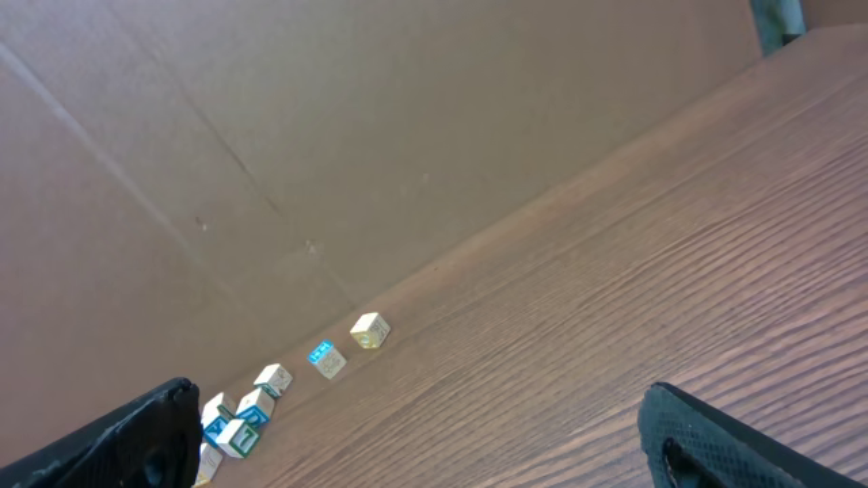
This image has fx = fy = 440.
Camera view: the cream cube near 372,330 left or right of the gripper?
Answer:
Pretty sure it's left.
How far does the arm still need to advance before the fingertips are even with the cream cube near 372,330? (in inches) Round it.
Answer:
Roughly 14 in.
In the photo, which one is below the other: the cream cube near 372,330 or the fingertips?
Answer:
In the photo, the fingertips are below the cream cube near 372,330.
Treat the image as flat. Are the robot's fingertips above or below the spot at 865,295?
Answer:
In the image, the robot's fingertips are below the spot at 865,295.
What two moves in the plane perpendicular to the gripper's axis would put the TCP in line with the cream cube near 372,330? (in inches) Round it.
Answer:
The gripper should go 3 in to the left and 9 in down.
